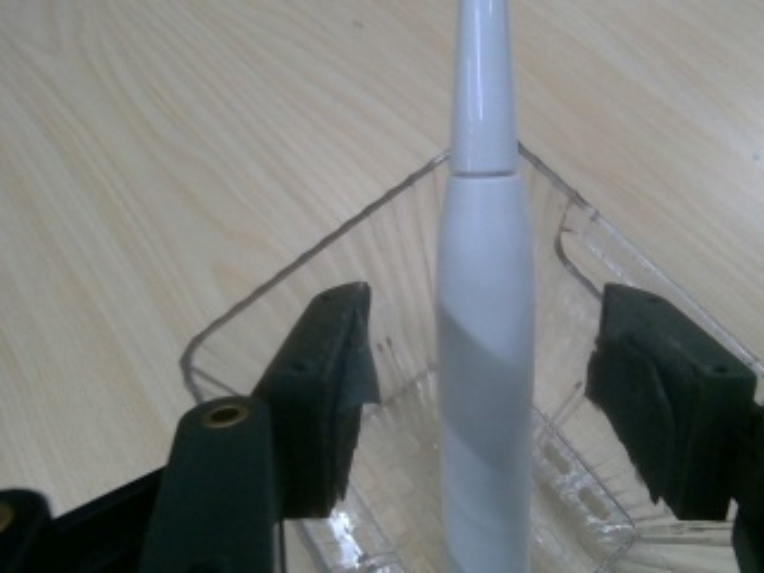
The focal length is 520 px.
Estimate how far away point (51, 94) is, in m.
0.300
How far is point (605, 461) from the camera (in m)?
0.195
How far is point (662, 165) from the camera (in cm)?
25.8
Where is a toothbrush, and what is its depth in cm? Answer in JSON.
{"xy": [483, 244], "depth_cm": 11.0}
